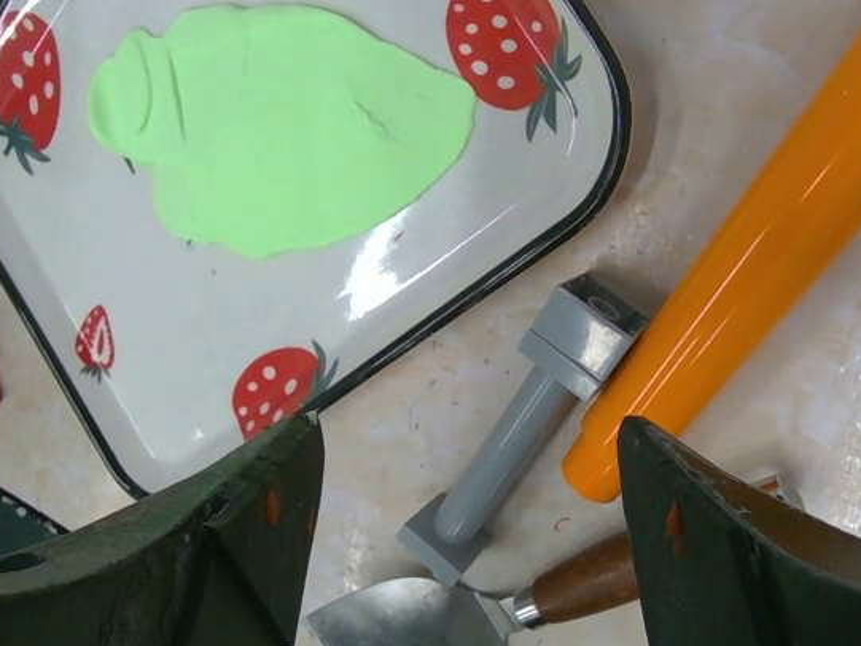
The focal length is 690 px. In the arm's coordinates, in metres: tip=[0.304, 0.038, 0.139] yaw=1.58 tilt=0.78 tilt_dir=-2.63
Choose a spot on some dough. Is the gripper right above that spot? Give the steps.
Dough: pixel (293, 128)
Going straight down, the gripper lands at: (593, 344)
Offset right in the image ≈ -0.144 m
Offset up in the image ≈ 0.078 m
Image right, in the arm's axes = (cos(yaw), sin(yaw)) = (cos(1.58), sin(1.58)) = (-0.009, 1.000)
Image up, in the arm's axes = (-sin(yaw), cos(yaw)) = (-1.000, -0.009)
Move = offset right * image right + offset up * image up = -0.144 * (-0.009, 1.000) + 0.078 * (-1.000, -0.009) = (-0.077, -0.145) m
Target = tip + move = (0.304, 0.038) + (-0.077, -0.145) = (0.227, -0.107) m
Distance to move = sqrt((-0.077)^2 + (-0.145)^2) = 0.164 m
Lined up (within 0.02 m)? 0.164 >= 0.02, so no
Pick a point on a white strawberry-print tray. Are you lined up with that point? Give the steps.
White strawberry-print tray: pixel (199, 339)
Going straight down, the gripper lands at: (593, 344)
Offset right in the image ≈ -0.220 m
Offset up in the image ≈ -0.025 m
Image right, in the arm's axes = (cos(yaw), sin(yaw)) = (cos(1.58), sin(1.58)) = (-0.009, 1.000)
Image up, in the arm's axes = (-sin(yaw), cos(yaw)) = (-1.000, -0.009)
Move = offset right * image right + offset up * image up = -0.220 * (-0.009, 1.000) + (-0.025) * (-1.000, -0.009) = (0.027, -0.220) m
Target = tip + move = (0.304, 0.038) + (0.027, -0.220) = (0.331, -0.182) m
Distance to move = sqrt(0.027^2 + (-0.220)^2) = 0.222 m
Lined up (within 0.02 m)? 0.222 >= 0.02, so no
